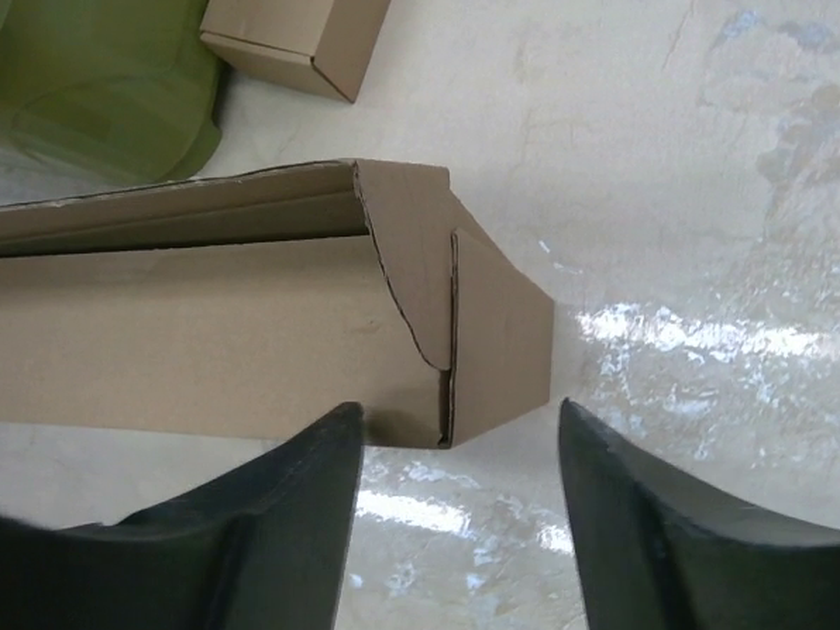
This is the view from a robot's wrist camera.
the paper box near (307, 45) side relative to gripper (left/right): left
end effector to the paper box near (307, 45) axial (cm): 26.2
